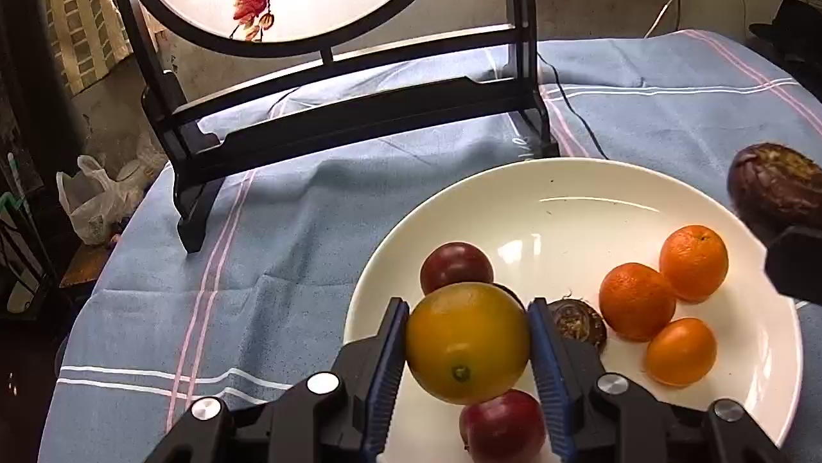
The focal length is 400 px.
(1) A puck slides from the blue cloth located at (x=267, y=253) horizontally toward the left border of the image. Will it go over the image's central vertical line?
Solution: No
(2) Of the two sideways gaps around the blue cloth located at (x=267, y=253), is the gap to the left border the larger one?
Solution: No
